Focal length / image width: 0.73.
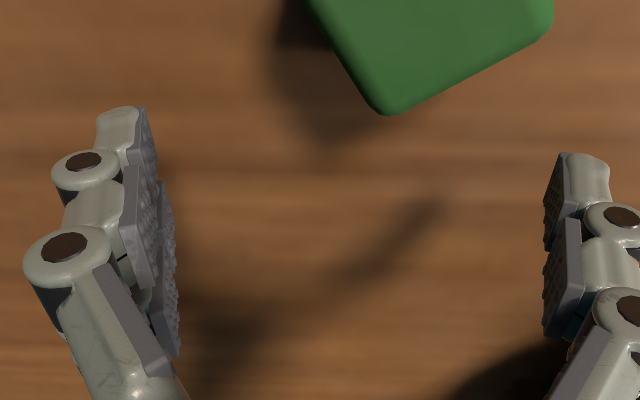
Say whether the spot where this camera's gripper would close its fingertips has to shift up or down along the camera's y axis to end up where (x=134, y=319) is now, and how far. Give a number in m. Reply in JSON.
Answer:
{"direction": "down", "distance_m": 0.027}

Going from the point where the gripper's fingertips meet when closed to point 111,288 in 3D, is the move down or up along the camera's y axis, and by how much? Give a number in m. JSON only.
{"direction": "down", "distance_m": 0.023}

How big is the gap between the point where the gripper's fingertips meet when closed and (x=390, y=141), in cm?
6.2

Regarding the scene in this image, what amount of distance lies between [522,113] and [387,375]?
19.4 cm

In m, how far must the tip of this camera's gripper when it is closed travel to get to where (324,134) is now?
0.060

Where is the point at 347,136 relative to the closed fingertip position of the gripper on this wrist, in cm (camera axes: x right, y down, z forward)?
(0.2, -1.9, 5.6)

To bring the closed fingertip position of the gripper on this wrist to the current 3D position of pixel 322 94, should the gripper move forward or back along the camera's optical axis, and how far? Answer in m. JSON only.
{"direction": "forward", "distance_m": 0.045}

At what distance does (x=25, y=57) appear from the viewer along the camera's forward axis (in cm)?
18.7

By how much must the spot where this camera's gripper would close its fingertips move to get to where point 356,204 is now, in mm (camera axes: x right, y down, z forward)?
(7, 10, 78)

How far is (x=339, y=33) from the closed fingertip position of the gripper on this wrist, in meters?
0.042

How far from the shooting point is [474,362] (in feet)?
0.965

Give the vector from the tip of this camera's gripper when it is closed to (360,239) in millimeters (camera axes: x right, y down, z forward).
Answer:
(10, 28, 91)

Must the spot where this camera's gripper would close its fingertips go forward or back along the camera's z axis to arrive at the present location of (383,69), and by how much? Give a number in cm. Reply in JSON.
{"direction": "back", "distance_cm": 1.9}

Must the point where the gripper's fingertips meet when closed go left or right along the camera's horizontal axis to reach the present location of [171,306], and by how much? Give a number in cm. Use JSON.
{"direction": "left", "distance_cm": 4.7}

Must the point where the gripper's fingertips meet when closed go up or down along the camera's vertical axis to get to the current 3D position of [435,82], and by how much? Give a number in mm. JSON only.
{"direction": "up", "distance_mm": 24}

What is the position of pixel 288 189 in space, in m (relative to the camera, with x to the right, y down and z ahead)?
(-0.015, -0.005, 0.220)

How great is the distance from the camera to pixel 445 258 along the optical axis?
0.242 m

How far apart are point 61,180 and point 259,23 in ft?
0.326

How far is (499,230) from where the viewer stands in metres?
0.229

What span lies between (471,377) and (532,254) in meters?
0.110
